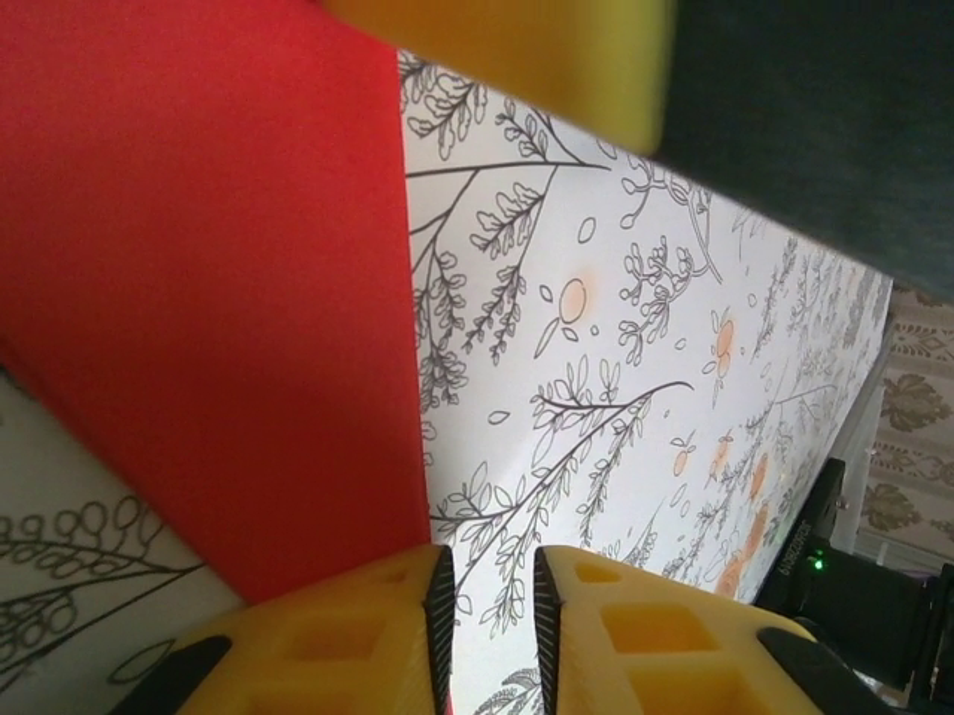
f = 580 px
is the red paper sheet seen at [206, 267] on the gripper's right side -> No
Report the depth value at the red paper sheet seen at [206, 267]. Answer in centimeters. Digits only. -> 5.9
What up/down adjustment of the end effector, in its own frame, centers it on the red paper sheet seen at [206, 267], in centimeters? Digits only. Count up as positive. -> 5.4
